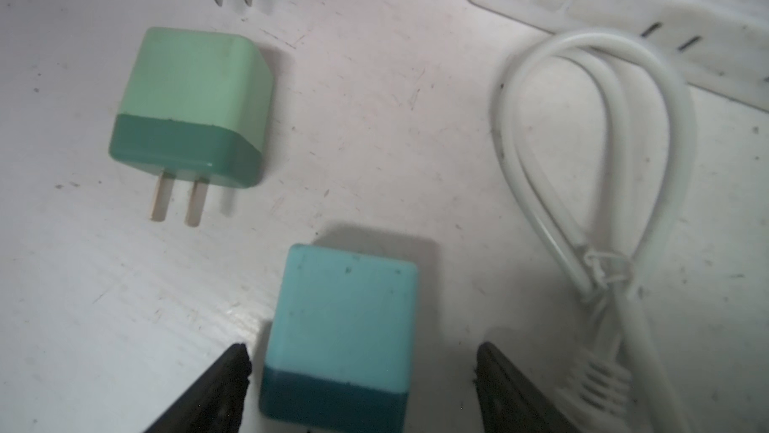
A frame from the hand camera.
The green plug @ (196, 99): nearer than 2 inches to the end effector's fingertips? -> no
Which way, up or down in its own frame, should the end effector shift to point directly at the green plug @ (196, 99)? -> up
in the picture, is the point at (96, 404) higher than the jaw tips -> no
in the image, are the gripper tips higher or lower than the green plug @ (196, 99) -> lower
